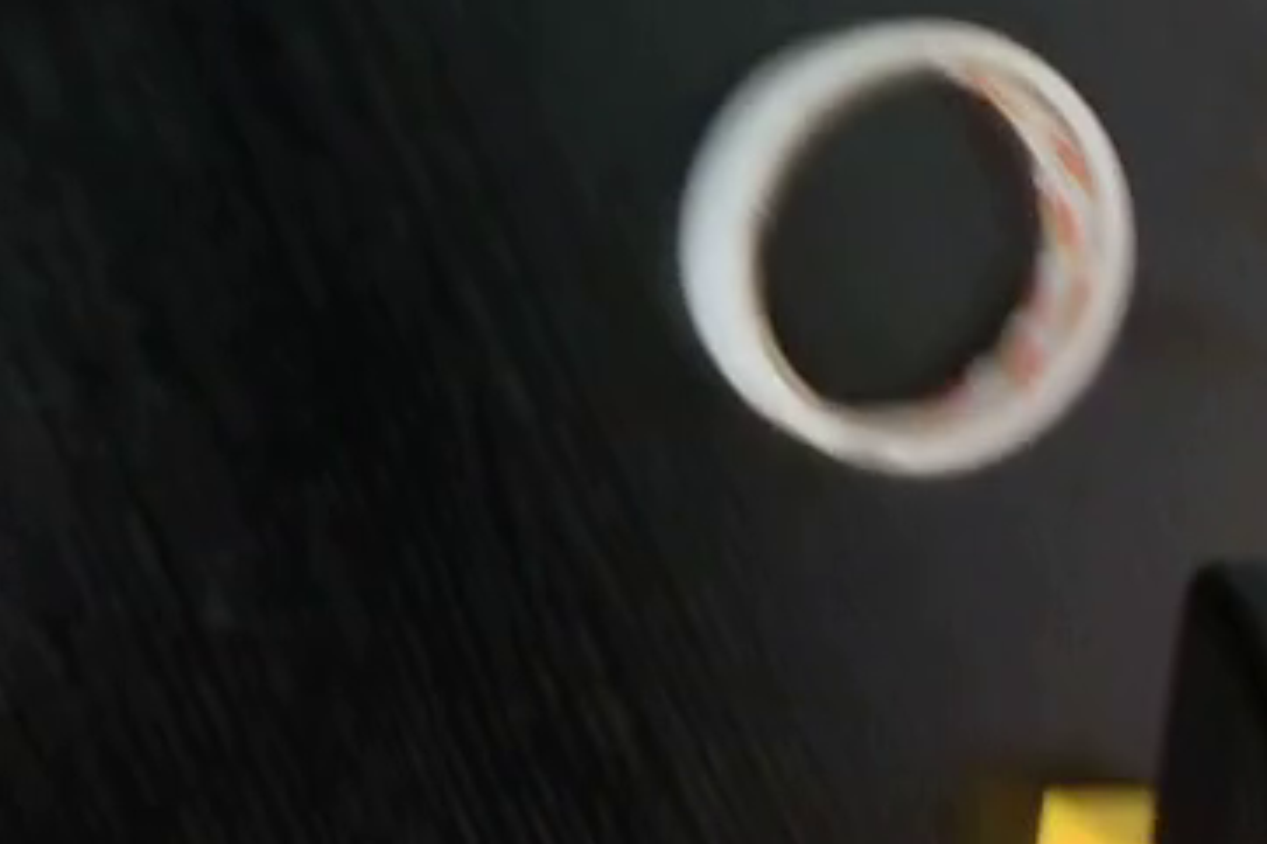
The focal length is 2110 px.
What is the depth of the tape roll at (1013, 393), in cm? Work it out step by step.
True size ≈ 9.8 cm
Edges: (906, 22), (906, 474)
Apparent size = 474 − 22 = 452 px
Distance from the camera = focal length × true size / apparent size = 2110 × 9.8 / 452 = 45.7 cm
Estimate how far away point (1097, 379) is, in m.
0.493
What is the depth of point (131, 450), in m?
0.426
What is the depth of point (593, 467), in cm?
45.7
